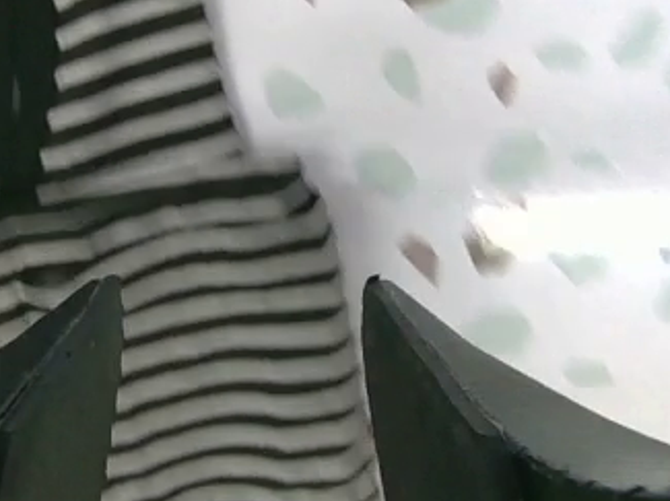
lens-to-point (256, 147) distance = 20.7 centimeters
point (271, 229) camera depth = 20.3 centimeters
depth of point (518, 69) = 19.8 centimeters
